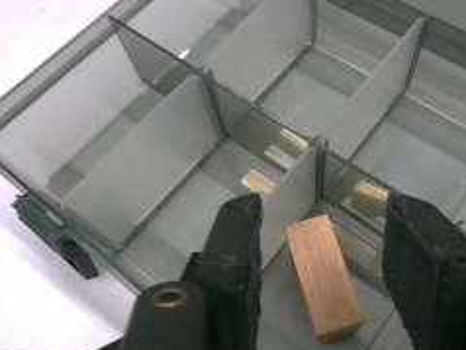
Side to side, the width of the small wooden block is about 1.3 centimetres.
The distance separating the small wooden block at column 324, row 274 and the box at column 167, row 153 is roughly 7.0 centimetres.
By my estimate, the small wooden block is 12.8 centimetres from the camera.
The longest visible dimension of the small wooden block is 3.6 centimetres.
